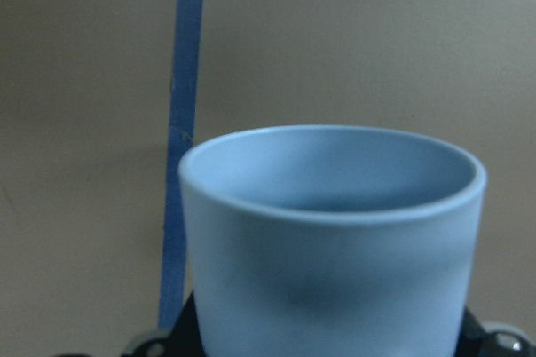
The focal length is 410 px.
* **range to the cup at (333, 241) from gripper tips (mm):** 69
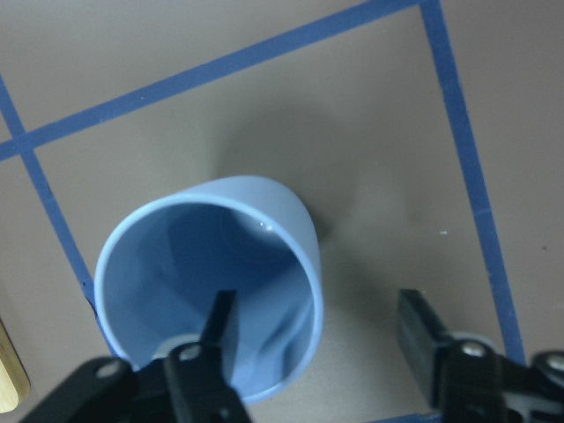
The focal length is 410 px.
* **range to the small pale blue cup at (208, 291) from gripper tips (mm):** 66
